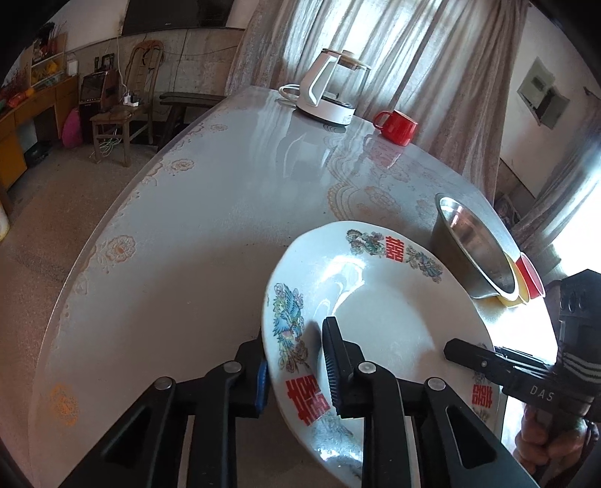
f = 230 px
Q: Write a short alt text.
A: Black gripper holding a decorated white plate at a table in a room with curtains.
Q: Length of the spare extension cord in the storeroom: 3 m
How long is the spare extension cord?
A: The spare extension cord is 3 m long.
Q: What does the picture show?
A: A gripper holds a white plate with floral and red decorations upright over a glossy table, with a kettle, a red mug and a metal bowl further back and another gripper at the right.
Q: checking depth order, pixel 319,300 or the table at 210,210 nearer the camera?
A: Pixel 319,300.
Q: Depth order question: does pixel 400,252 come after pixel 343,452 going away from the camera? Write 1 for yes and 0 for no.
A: 1
